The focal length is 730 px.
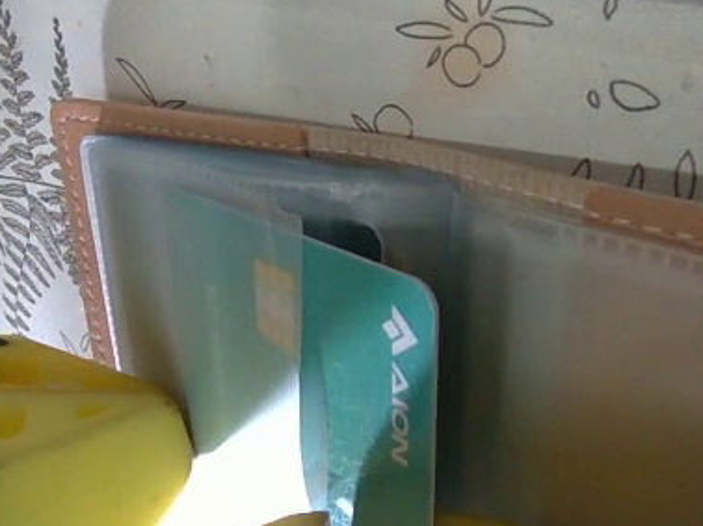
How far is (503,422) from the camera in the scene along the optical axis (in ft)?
0.300

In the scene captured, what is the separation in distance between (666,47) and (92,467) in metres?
0.091

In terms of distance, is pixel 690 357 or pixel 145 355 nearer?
pixel 690 357

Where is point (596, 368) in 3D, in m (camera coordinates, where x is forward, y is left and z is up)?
(0.081, -0.028, -0.012)

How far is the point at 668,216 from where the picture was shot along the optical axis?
0.071m

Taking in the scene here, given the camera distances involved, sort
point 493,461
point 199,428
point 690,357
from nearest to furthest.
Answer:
point 690,357 < point 493,461 < point 199,428

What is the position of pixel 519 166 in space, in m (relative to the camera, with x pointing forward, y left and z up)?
(0.081, -0.019, 0.011)

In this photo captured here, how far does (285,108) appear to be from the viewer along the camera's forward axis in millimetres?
105

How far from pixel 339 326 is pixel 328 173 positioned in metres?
0.019

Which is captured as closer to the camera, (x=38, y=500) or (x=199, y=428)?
(x=38, y=500)

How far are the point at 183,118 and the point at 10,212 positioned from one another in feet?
0.248

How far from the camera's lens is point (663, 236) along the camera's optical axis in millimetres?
72

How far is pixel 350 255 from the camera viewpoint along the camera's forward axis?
82 millimetres

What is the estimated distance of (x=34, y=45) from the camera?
142 millimetres

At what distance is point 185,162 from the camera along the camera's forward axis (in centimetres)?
10.4

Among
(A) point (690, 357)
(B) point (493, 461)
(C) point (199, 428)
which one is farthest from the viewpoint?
(C) point (199, 428)

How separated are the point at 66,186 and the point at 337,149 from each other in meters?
0.065

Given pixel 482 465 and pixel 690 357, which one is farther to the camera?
pixel 482 465

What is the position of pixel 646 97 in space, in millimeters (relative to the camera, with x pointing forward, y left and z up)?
(73, -30, 17)

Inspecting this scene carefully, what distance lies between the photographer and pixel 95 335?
15.2 cm

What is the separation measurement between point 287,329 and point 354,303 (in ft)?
0.047

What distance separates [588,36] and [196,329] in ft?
0.232

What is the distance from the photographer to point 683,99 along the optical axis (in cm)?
7.1
